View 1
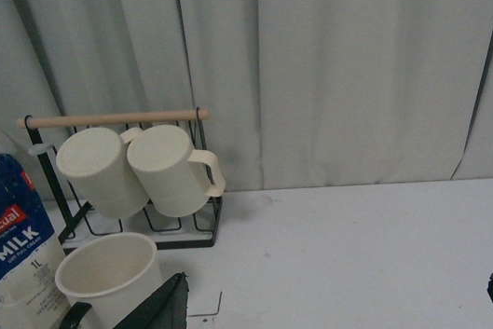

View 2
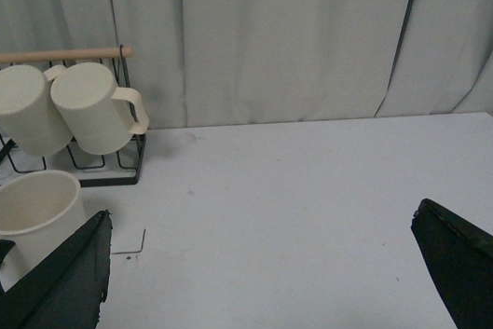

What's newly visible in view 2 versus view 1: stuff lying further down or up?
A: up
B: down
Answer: B
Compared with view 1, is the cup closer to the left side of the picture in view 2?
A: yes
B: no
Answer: A
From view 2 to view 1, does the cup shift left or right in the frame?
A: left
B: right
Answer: B
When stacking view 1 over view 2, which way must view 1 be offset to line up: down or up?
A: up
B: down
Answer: A
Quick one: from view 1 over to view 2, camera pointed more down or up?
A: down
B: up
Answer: A
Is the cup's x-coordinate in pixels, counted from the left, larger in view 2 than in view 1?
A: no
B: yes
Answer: A
